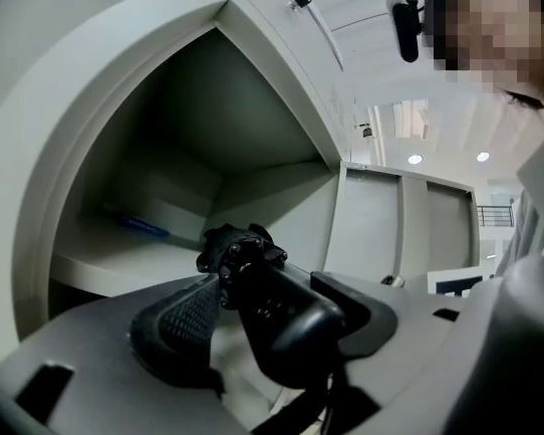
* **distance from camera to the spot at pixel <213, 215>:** 452 mm
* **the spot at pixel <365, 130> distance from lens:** 287 mm
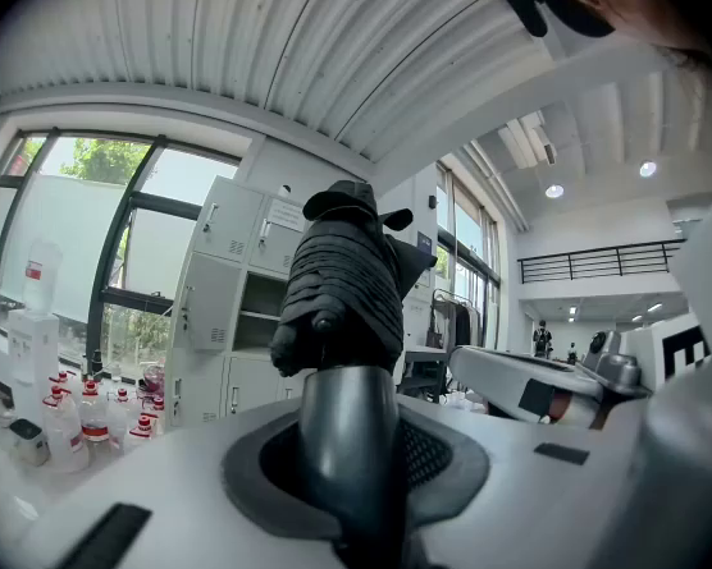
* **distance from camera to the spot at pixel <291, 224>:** 1057 mm
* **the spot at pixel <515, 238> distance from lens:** 5267 mm
